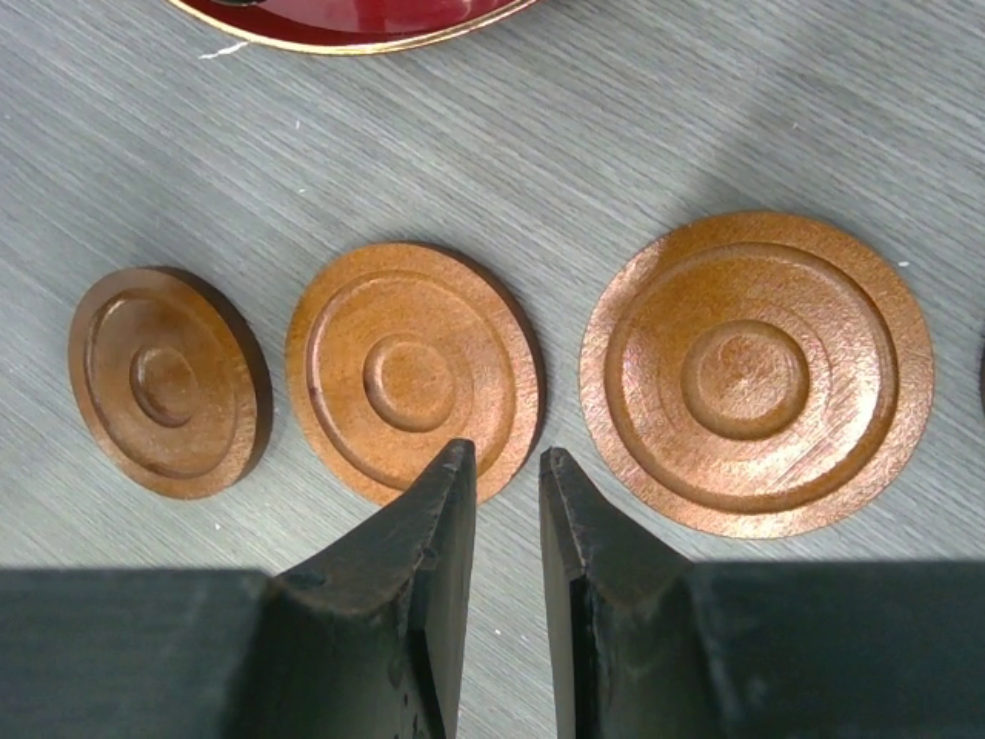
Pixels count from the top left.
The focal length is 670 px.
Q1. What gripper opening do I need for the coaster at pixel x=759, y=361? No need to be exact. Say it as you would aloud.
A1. Eleven centimetres

